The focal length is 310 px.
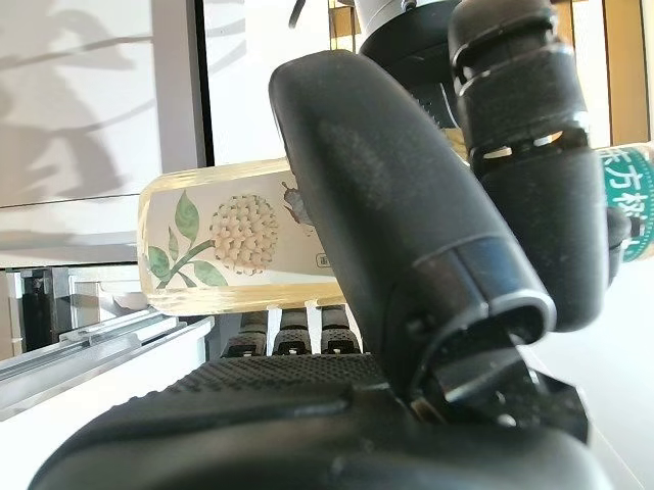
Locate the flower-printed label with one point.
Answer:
[236, 240]

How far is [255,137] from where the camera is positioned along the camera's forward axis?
263mm
